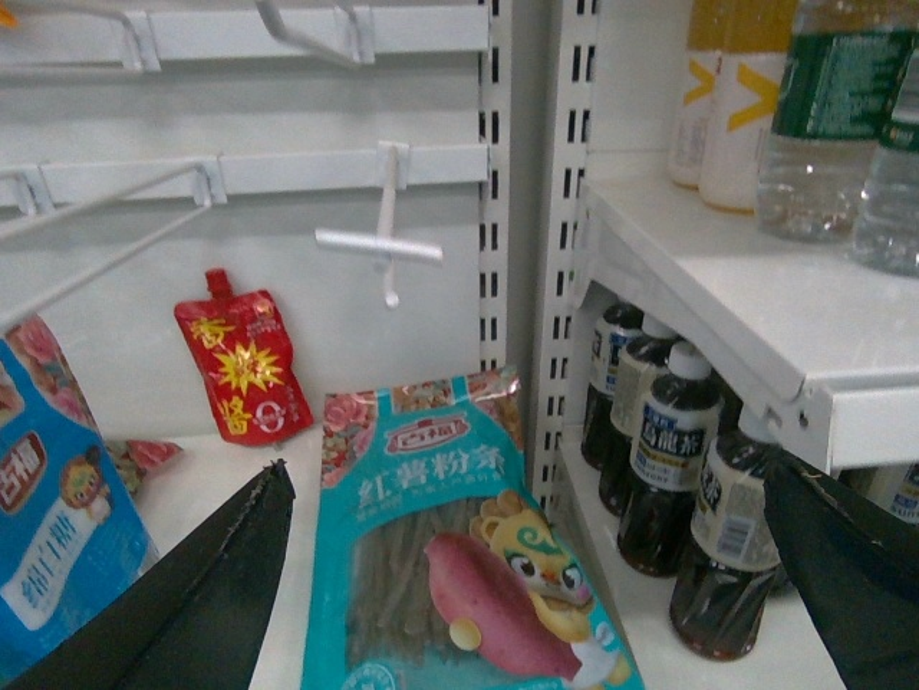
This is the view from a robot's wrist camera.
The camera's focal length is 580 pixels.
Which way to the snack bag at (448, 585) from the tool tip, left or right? left
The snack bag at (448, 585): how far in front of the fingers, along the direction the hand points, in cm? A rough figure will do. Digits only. 17
